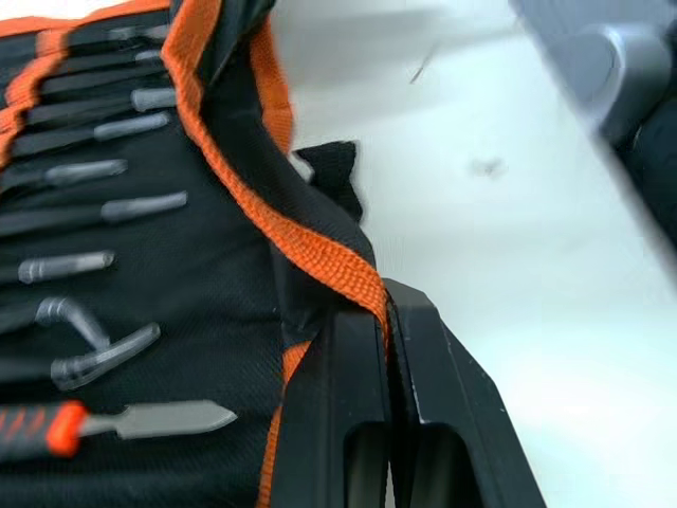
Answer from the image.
The z-distance from the camera to the point at (347,61) is 15.5 cm.
The point at (263,347) is at a depth of 9.6 cm.
The distance from the camera to the point at (296,336) is 9.3 cm.
